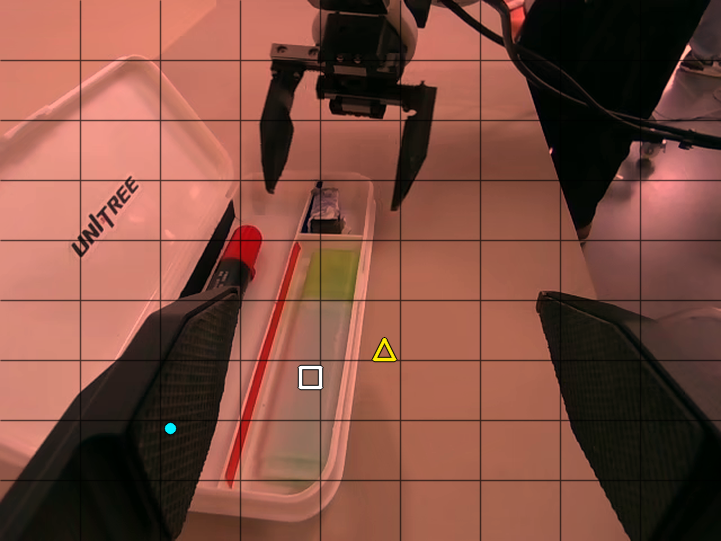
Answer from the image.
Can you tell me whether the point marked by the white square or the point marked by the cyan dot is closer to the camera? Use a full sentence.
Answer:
Out of the point marked by the white square and the point marked by the cyan dot, closest to the camera is the point marked by the cyan dot.
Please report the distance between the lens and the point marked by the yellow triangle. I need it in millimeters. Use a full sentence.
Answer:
The picture puts the point marked by the yellow triangle at a depth of 210 millimeters.
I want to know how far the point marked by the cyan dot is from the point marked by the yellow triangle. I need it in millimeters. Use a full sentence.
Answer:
The point marked by the yellow triangle lies at a distance from the point marked by the cyan dot of about 150 millimeters.
